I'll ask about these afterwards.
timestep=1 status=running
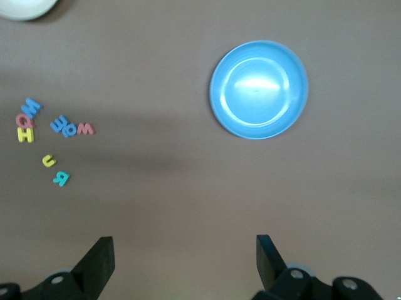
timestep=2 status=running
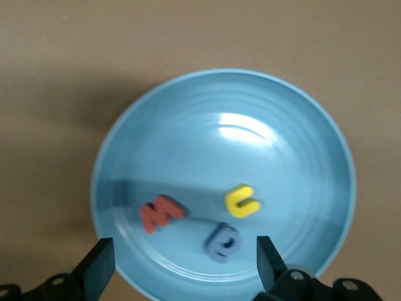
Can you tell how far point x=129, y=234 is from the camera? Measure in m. approximately 0.196 m
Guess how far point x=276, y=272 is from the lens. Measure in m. approximately 0.113 m
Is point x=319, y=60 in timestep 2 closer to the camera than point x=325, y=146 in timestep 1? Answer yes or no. yes
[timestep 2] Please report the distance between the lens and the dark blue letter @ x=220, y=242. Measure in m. approximately 0.206 m
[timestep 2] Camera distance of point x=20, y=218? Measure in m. approximately 0.202 m
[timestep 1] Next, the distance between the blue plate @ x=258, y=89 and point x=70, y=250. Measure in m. approximately 0.603 m
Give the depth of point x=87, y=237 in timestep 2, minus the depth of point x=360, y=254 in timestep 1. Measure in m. -0.390 m
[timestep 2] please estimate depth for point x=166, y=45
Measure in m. approximately 0.181 m
